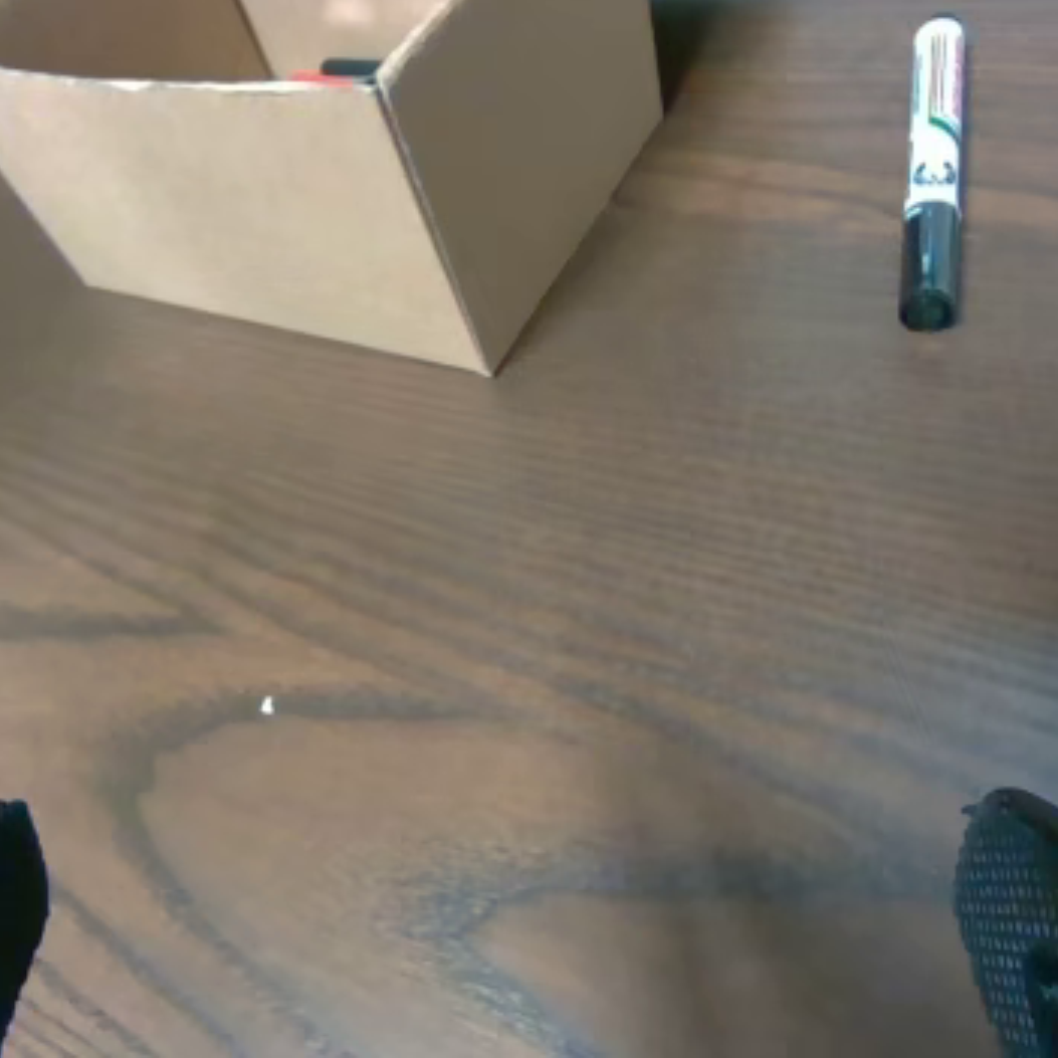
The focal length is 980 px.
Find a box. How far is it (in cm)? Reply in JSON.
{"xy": [366, 212], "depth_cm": 25.8}
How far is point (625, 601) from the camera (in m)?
0.240
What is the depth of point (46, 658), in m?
0.279
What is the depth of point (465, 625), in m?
0.249
